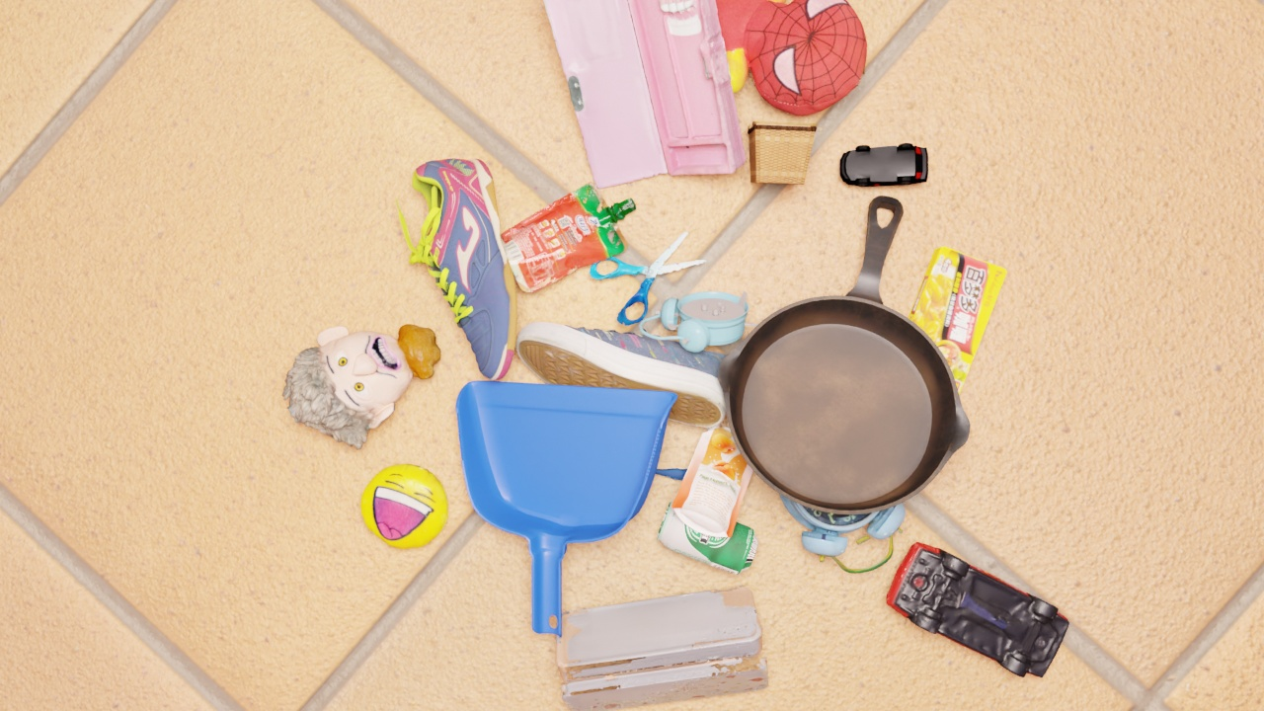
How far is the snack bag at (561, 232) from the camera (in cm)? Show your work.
Opposite edges: (508, 261), (634, 203)
Actual size ≈ 15.2 cm
Size in pixels = sqrt((634 - 508)^2 + (261 - 203)^2) = 139 px
Focal length ≈ 910 px
Depth = focal length * actual size / size in pixels = 910 * 15.2 / 139 = 99.5 cm
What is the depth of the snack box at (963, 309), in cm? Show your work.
Opposite edges: (1003, 267), (958, 387)
Actual size ≈ 13.7 cm
Size in pixels = sqrt((1003 - 958)^2 + (387 - 267)^2) = 128 px
Depth = focal length * actual size / size in pixels = 910 * 13.7 / 128 = 97.4 cm
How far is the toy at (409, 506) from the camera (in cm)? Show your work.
Opposite edges: (360, 506), (447, 506)
Actual size ≈ 9.4 cm
Size in pixels = 447 - 360 = 87 px
Depth = focal length * actual size / size in pixels = 910 * 9.4 / 87 = 98.3 cm
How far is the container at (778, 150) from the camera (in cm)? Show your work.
Opposite edges: (747, 135), (815, 135)
Actual size ≈ 7.1 cm
Size in pixels = 815 - 747 = 68 px
Depth = focal length * actual size / size in pixels = 910 * 7.1 / 68 = 95.0 cm
